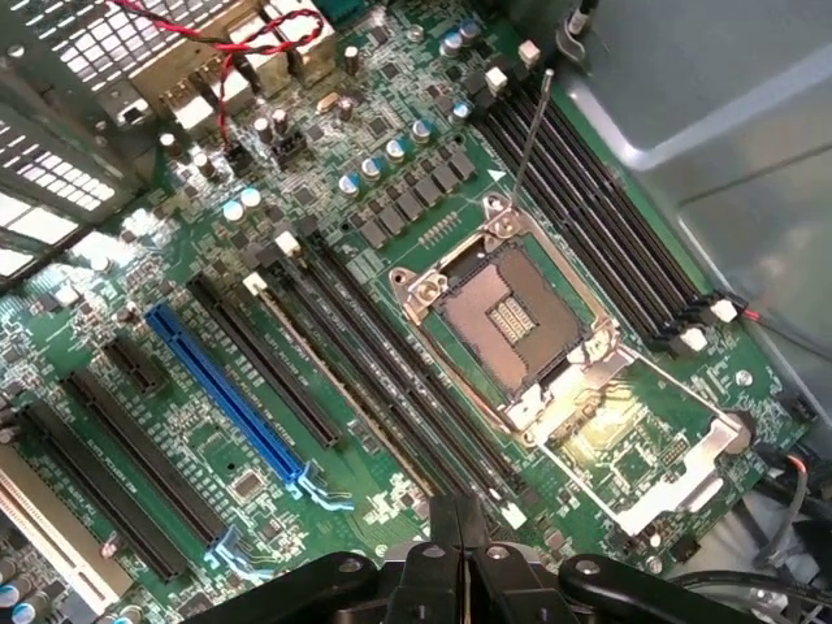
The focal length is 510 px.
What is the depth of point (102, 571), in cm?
19.4
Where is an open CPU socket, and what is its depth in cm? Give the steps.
Position in the image: (510, 317)
Edge pixels: (455, 248), (586, 418)
Apparent span = sqrt((586 - 455)^2 + (418 - 248)^2) = 215 px
Real span: about 10.0 cm
Depth = focal length * real span / apparent span = 510 * 10.0 / 215 = 23.7 cm
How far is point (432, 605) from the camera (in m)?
0.085
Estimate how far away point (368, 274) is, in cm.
22.6
